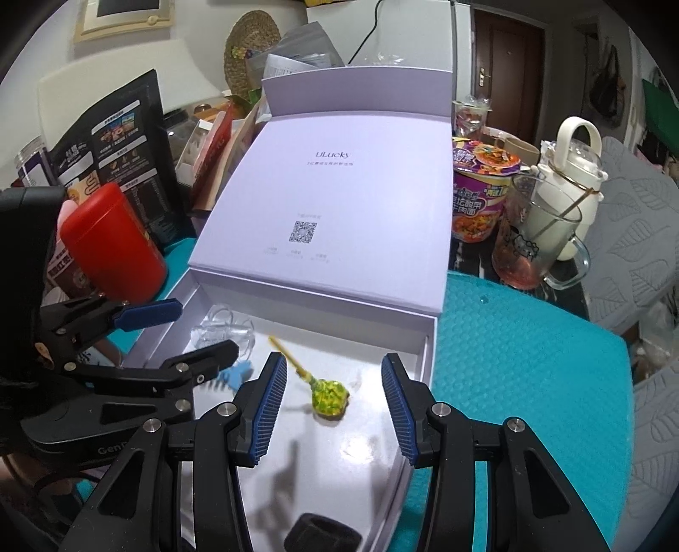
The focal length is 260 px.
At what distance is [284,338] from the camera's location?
224mm

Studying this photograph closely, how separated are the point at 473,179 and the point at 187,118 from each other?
1.557 feet

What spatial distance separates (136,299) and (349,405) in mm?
278

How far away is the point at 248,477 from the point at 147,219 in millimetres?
331

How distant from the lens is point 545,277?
22.2 cm

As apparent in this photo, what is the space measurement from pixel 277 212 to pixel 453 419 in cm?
19.9

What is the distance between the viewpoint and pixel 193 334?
0.234 m

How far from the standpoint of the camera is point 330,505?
134 mm

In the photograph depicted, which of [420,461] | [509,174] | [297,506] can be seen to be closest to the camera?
[420,461]

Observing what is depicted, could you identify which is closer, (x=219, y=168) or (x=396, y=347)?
(x=396, y=347)

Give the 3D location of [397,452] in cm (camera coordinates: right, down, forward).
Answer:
(4.5, 11.3, 15.3)

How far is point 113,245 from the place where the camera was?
0.212 metres

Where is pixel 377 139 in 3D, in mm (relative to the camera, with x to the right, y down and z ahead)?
(42, -145, 222)

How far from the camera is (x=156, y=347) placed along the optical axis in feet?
0.630

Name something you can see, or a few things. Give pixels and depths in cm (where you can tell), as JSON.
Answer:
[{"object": "red canister", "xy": [115, 242], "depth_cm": 21.3}, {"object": "noodle cup", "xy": [484, 191], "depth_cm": 23.5}, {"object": "black pouch", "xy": [119, 153]}, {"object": "glass mug", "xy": [535, 238]}, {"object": "clip", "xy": [236, 376], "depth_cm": 19.4}, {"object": "white bottle", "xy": [577, 170]}]

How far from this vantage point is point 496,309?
21.1 centimetres

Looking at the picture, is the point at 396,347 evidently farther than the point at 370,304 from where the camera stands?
Yes

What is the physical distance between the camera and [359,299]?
0.175 metres
